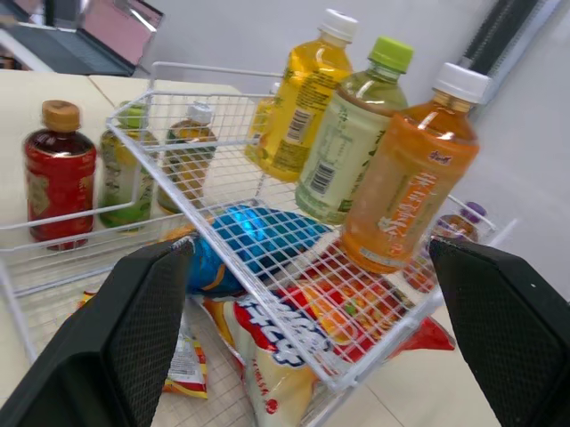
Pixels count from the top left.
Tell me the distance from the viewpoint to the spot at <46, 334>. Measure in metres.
Around 0.308m.
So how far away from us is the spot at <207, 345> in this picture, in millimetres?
Around 340mm.
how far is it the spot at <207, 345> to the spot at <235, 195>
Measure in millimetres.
Around 269mm.
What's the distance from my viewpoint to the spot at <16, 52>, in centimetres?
Around 94.6cm.
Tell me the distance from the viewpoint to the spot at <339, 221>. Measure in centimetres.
Around 33.4cm.
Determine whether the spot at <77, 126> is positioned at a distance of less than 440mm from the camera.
Yes.
